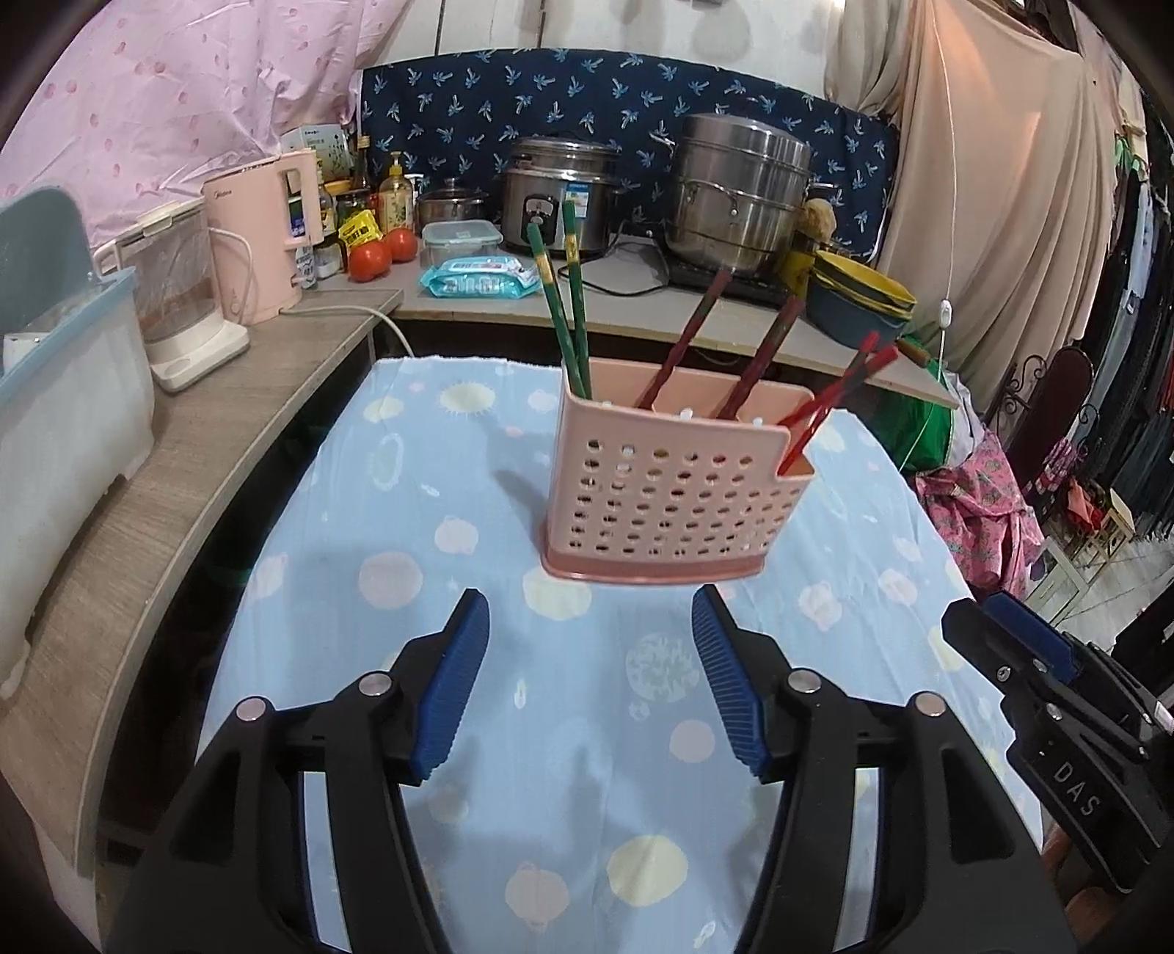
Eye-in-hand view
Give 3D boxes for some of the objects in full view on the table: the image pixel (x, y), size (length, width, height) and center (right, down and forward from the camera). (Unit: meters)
1. pink plastic basket: [672, 493], [0.184, 0.083, 0.142], [0.066, 0.002, 0.315] m

